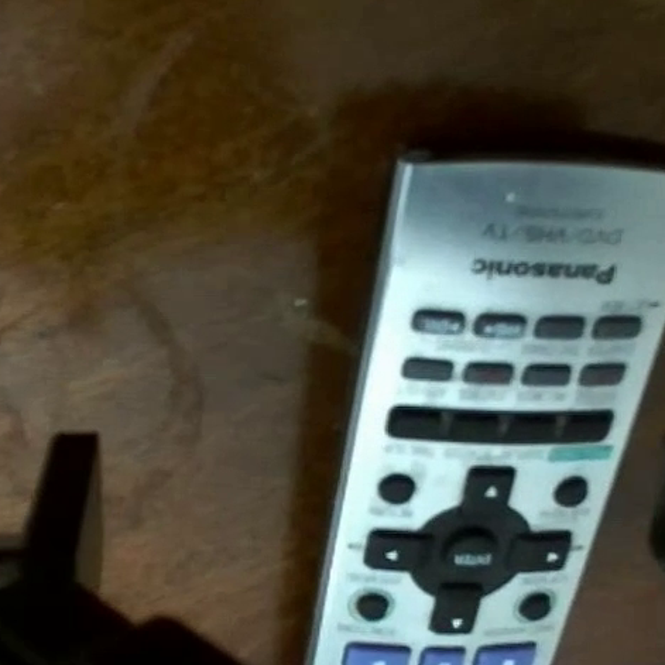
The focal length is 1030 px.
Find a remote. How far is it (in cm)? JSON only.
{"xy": [537, 240], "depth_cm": 16.7}
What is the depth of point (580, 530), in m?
0.198
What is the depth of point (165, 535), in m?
0.218
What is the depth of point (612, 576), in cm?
23.3
